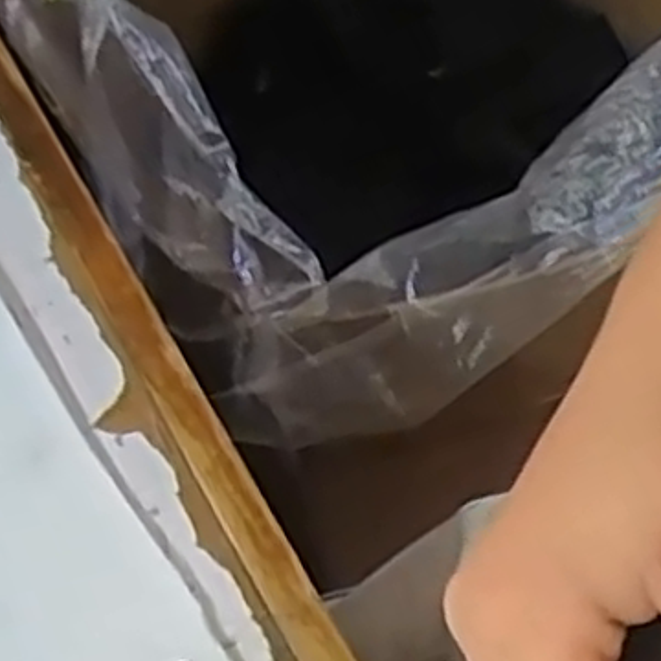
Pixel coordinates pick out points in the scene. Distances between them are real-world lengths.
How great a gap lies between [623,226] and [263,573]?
0.373 meters

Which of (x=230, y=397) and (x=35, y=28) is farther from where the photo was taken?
(x=35, y=28)

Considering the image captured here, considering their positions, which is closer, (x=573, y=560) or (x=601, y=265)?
(x=573, y=560)

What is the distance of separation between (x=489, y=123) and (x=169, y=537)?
967 mm

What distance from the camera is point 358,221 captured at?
127.8cm

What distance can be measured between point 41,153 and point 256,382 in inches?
7.65

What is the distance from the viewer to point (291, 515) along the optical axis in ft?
2.537

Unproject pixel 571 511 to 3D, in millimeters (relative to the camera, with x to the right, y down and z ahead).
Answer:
(45, 34, 211)

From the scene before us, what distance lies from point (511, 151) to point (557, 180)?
25.07 inches

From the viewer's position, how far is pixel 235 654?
0.385m

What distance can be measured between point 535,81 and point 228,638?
1.013 metres

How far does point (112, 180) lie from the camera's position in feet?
2.356

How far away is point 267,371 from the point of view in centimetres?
66.7

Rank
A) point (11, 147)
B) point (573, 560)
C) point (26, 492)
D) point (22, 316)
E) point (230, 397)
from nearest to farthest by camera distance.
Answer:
point (573, 560)
point (26, 492)
point (22, 316)
point (11, 147)
point (230, 397)

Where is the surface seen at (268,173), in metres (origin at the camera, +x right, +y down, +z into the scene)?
(-0.061, -0.159, 1.205)

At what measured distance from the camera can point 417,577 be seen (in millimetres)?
498

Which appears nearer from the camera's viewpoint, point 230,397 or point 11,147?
point 11,147

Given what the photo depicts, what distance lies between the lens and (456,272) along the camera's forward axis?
0.668 m

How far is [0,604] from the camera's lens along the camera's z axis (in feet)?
1.293

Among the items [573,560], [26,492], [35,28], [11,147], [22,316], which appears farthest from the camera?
[35,28]

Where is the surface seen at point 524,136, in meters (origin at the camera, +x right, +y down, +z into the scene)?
(0.223, -0.222, 1.332)

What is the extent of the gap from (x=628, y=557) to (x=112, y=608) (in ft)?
0.761

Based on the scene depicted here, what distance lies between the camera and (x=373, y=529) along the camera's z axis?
30.69 inches
